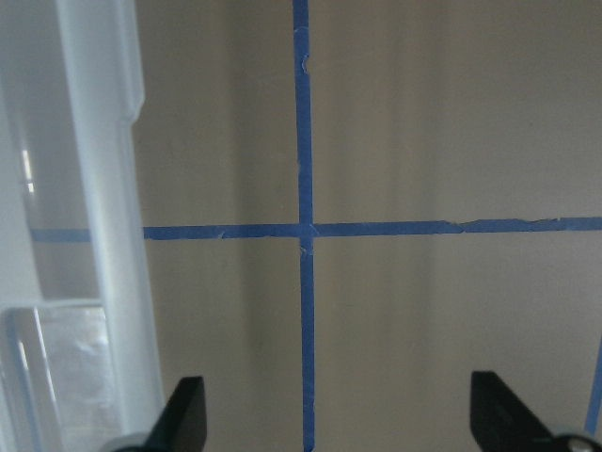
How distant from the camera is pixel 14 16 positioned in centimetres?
27.8

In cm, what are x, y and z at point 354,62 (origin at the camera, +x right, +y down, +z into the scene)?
(3.4, -10.8, 28.9)

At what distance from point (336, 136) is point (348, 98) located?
0.026 m

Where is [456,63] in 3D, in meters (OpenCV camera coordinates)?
(0.102, -0.108, 0.291)

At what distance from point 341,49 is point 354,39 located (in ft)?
0.033

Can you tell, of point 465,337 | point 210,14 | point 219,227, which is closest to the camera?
point 210,14

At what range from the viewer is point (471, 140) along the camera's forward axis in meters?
0.304

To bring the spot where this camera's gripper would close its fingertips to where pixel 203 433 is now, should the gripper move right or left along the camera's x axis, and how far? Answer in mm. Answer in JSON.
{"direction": "left", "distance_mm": 44}

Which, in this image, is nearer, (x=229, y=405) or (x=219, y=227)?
(x=219, y=227)

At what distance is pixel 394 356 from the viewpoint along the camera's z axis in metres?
0.347

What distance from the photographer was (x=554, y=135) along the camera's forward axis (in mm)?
304

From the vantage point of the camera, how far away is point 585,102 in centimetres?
29.9

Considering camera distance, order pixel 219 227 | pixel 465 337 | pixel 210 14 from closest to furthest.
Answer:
pixel 210 14
pixel 219 227
pixel 465 337

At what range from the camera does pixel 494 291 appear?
1.097 ft

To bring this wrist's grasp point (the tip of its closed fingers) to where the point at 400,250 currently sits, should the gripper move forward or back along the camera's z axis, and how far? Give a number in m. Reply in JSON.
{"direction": "forward", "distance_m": 0.164}

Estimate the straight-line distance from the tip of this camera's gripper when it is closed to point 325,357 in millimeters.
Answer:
192

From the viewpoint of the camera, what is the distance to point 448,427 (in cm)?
36.7

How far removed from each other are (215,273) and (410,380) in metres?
0.179

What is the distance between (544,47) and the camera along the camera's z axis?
289 millimetres

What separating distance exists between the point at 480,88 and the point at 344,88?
92 millimetres

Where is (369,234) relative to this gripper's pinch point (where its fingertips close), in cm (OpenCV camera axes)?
(3.7, -5.1, 16.1)

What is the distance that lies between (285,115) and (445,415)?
0.901 feet

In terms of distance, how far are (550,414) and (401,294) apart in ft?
0.568

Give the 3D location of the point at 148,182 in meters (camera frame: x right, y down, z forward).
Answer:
(-0.109, -0.031, 0.308)

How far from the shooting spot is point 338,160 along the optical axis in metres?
0.306

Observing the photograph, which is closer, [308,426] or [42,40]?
[42,40]
